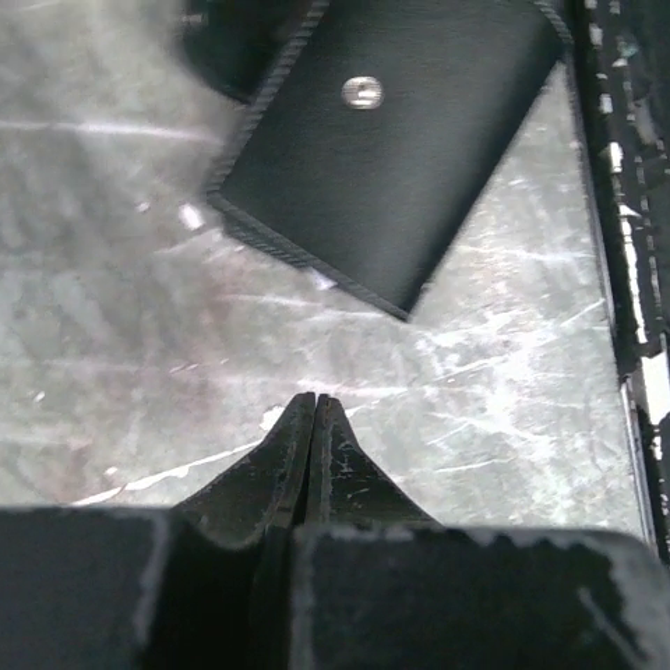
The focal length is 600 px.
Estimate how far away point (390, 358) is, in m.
0.222
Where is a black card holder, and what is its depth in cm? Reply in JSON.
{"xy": [348, 180], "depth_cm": 17.9}
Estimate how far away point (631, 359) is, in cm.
23.5
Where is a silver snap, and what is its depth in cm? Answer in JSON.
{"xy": [360, 90], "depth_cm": 17.2}
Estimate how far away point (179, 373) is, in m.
0.213
